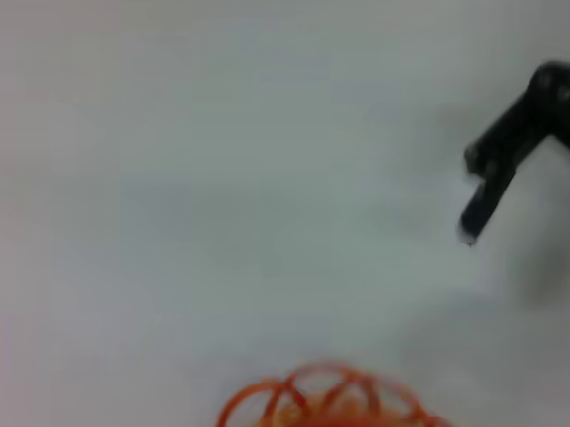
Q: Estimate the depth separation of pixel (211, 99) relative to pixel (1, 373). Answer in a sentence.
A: The gap is 8.2 cm.
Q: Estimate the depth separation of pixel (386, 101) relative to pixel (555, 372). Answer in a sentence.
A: The gap is 8.2 cm.
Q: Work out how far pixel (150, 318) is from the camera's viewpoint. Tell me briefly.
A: Roughly 32.6 cm from the viewpoint.
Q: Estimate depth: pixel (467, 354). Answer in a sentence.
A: I'd estimate 31.2 cm.
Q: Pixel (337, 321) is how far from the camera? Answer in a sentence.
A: That's 32.2 cm.
